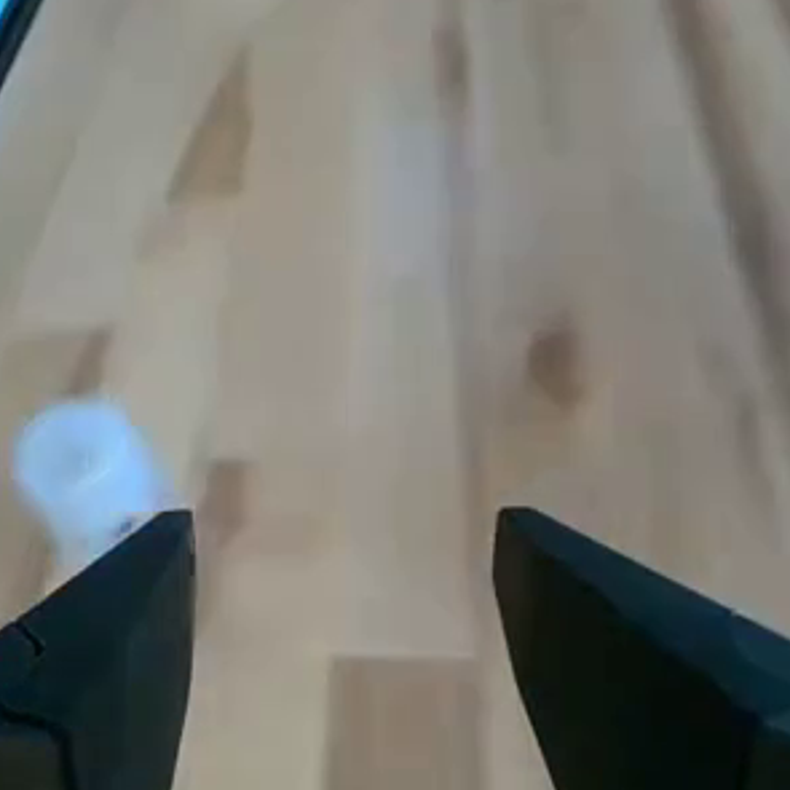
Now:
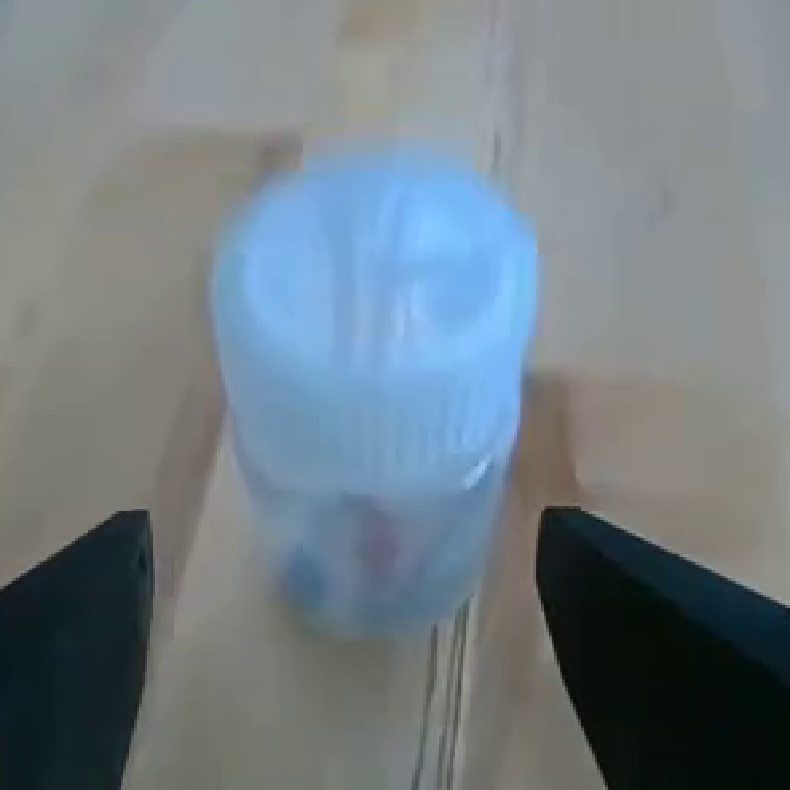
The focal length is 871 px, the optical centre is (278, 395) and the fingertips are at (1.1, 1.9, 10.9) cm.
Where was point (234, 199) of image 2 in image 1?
[80, 369]
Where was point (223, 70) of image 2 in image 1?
[70, 285]
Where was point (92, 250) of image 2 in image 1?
out of view
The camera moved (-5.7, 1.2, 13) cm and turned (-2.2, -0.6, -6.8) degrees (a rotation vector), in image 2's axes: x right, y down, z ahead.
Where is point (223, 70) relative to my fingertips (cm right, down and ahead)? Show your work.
Same point in image 1: (70, 285)
Lens distortion: small
Without the rotation = (70, 285) rotated by (2.2, 0.6, 6.8) degrees = (95, 228)
Parallax in y = 228 - 70 = 158 px
Pixels from centre = 228 - 395 = -167 px
Depth = (focal length · move down - pixels from centre · move ahead) / parallax = (871 · 1.2 - (-167) · 13) / 158 = (1045.2 - (-2171)) / 158 = 3216.2 / 158 = 20.4 cm
Right of the camera = (x - centre x) · depth / focal length = (223 - 278) · 20.4 / 871 = -1.3 cm
Down from the camera = (y - centre y) · depth / focal length = (70 - 395) · 20.4 / 871 = -7.6 cm
From the fingertips = (right, down, depth) - fingertips = (-1.3, -7.6, 20.4) - (1.1, 1.9, 10.9) = (-2.4, -9.5, 9.5) cm
Would closing now pinch that exact spot? no
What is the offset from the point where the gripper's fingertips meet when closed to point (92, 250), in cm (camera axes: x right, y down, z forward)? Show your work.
Same point in image 1: out of view, so can't triangulate
Depth by eye ≈ 16.8 cm
Right of the camera = (x - centre x) · depth / focal length = (92 - 278) · 16.8 / 871 = -3.6 cm
Down from the camera = (y - centre y) · depth / focal length = (250 - 395) · 16.8 / 871 = -2.8 cm
From the fingertips = (right, down, depth) - fingertips = (-3.6, -2.8, 16.8) - (1.1, 1.9, 10.9) = (-4.7, -4.7, 5.9) cm
Would closing now pinch that exact spot? no
